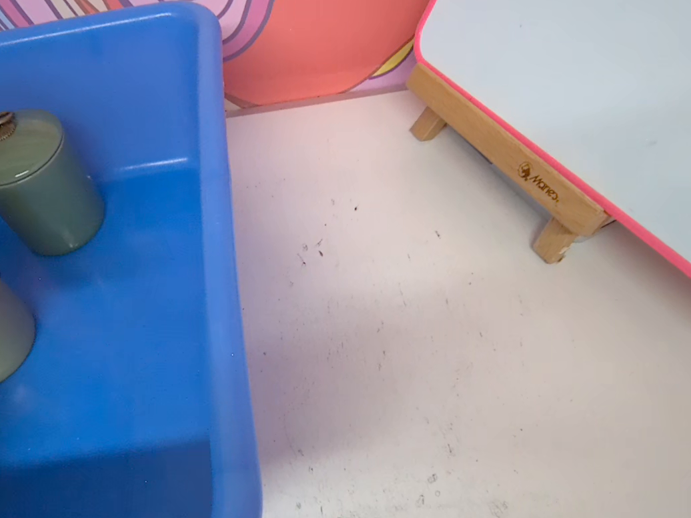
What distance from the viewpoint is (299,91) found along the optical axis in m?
0.522

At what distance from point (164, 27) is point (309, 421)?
30.7 cm

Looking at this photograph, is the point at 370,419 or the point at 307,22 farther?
the point at 307,22

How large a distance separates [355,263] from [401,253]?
0.126 ft

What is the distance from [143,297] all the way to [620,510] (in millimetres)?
351

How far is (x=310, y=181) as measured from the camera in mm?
429

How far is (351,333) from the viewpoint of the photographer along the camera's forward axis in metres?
0.337

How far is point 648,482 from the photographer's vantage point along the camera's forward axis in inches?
11.26

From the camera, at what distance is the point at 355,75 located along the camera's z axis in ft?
1.725

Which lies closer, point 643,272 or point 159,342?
point 159,342

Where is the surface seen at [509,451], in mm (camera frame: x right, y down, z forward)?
(101, 115, 292)

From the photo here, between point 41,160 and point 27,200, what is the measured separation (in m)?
0.032

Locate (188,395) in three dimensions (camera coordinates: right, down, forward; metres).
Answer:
(-0.114, 0.091, 0.301)

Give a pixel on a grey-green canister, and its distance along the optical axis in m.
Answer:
[35, 185], 0.321 m

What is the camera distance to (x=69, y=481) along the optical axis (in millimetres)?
262

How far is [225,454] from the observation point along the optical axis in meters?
0.166

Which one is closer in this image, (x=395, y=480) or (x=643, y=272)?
(x=395, y=480)

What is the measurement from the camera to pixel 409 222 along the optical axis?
0.401 metres
